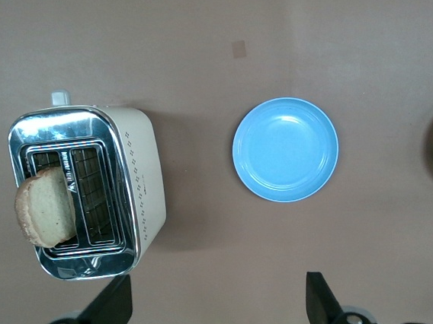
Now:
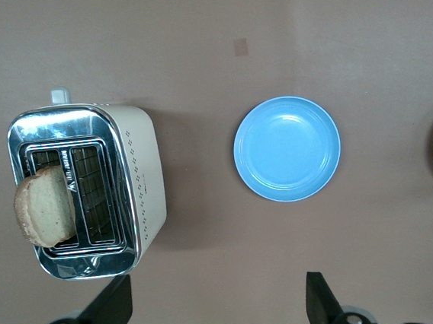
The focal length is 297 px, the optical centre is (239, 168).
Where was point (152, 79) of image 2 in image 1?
[151, 81]
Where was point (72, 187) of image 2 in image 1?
[72, 188]
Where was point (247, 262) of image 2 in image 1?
[246, 262]
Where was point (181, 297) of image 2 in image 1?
[180, 297]
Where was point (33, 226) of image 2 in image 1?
[33, 226]
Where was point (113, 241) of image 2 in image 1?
[113, 241]
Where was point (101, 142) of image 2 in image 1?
[100, 143]
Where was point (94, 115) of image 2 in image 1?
[94, 117]
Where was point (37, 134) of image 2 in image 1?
[38, 135]
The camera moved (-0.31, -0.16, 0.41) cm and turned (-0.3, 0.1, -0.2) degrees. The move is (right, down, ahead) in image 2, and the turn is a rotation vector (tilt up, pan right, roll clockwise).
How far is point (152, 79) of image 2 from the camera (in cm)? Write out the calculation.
In image 1: (151, 81)
Lens distortion: small
With the camera's turn undone = (151, 81) rotated by (0.3, -0.1, 0.2) degrees = (151, 79)
Disparity in x = 151 - 152 = -1 px, too small to triangulate
Estimated depth ≈ 54.3 cm
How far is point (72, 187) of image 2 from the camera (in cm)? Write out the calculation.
In image 1: (72, 188)
Lens distortion: small
With the camera's turn undone = (72, 188) rotated by (0.3, -0.1, 0.2) degrees = (71, 186)
Disparity in x = 71 - 72 = -1 px, too small to triangulate
Estimated depth ≈ 39.7 cm
